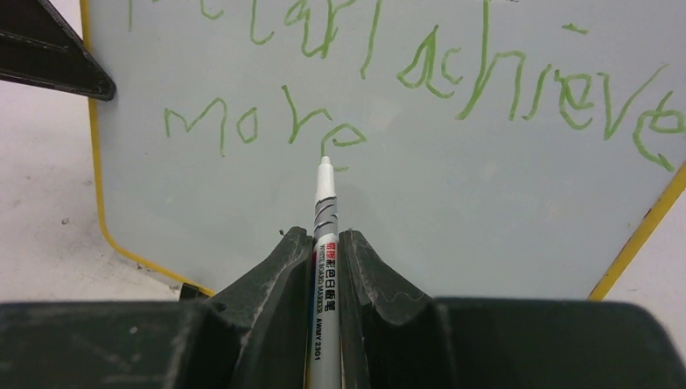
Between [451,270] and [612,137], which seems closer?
[612,137]

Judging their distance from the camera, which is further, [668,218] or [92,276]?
[668,218]

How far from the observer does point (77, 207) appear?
14.35 inches

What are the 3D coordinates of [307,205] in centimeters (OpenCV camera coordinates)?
(-2.3, 0.7, 24.1)

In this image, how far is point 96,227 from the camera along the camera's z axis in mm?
354

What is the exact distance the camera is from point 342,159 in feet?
0.724

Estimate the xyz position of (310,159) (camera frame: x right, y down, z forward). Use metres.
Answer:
(-0.020, -0.021, 0.228)

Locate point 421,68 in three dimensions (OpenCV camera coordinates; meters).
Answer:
(0.039, -0.062, 0.188)

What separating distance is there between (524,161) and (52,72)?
279 mm

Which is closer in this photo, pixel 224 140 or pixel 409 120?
pixel 409 120

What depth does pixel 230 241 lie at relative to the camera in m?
0.276

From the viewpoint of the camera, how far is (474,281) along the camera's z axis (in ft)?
0.745

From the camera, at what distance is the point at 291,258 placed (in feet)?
0.345

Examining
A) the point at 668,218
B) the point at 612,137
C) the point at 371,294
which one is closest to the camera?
the point at 371,294

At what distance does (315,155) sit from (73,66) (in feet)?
0.543

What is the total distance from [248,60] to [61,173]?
0.985ft

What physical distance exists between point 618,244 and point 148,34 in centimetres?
29.2

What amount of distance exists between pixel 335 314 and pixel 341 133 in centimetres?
12.4

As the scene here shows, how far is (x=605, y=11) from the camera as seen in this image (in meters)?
0.157

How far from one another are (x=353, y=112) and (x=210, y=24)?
0.098 m

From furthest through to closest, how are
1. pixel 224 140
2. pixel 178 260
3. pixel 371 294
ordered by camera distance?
pixel 178 260 > pixel 224 140 > pixel 371 294

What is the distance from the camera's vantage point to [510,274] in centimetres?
21.8

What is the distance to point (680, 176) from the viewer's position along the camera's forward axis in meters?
0.173
